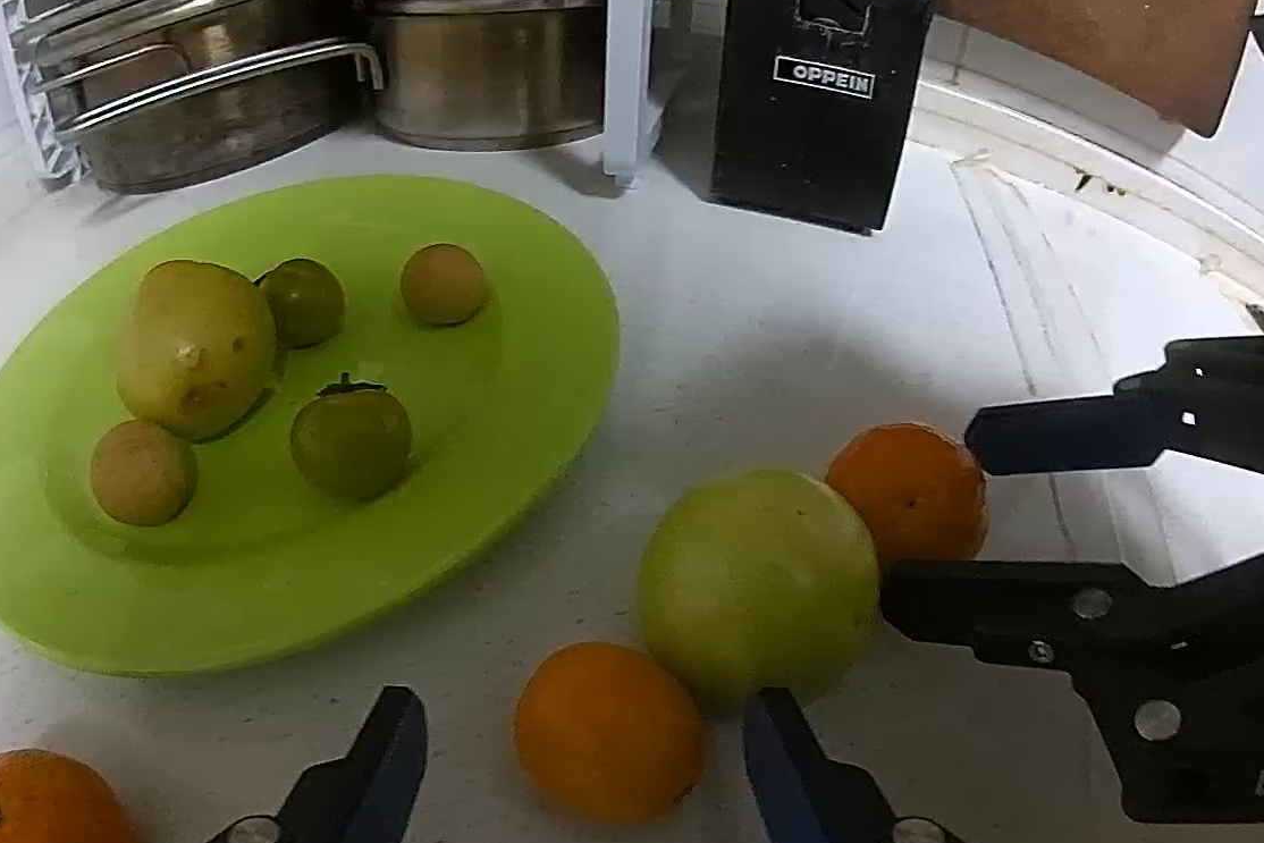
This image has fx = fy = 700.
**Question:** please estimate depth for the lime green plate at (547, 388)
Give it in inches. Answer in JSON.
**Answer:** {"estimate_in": 7.1}

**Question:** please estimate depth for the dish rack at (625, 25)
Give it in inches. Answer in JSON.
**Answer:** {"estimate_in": 8.4}

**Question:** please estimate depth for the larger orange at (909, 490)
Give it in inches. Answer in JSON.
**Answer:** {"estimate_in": 5.5}

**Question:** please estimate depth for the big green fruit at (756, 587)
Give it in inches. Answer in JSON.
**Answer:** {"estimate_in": 4.7}

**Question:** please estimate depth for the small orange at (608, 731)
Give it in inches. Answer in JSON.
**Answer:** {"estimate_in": 4.5}

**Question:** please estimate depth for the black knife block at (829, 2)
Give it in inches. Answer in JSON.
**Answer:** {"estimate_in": 8.2}

